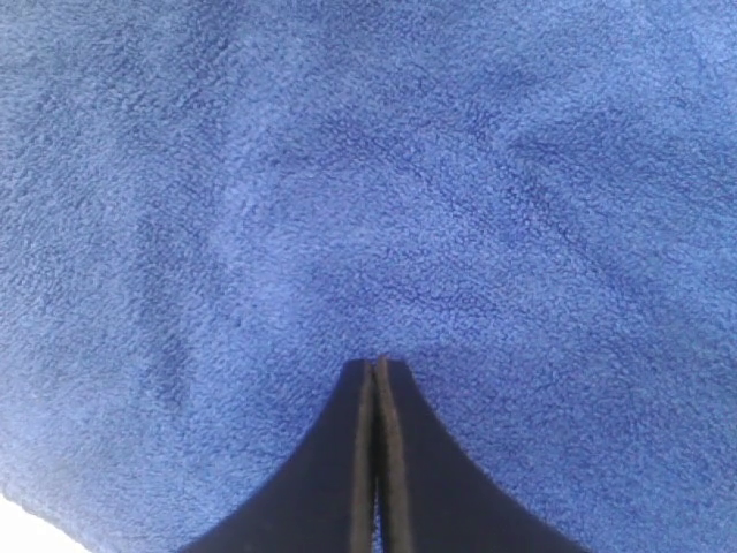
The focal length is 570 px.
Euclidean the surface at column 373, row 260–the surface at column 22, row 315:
7.4 centimetres
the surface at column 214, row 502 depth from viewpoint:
11.7 centimetres
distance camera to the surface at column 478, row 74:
12.3 centimetres
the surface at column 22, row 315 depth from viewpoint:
12.0 centimetres
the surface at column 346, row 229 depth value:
12.0 centimetres
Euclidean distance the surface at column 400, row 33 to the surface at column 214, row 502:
10.6 centimetres
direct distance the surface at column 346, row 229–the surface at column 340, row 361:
2.8 centimetres
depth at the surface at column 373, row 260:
11.9 centimetres
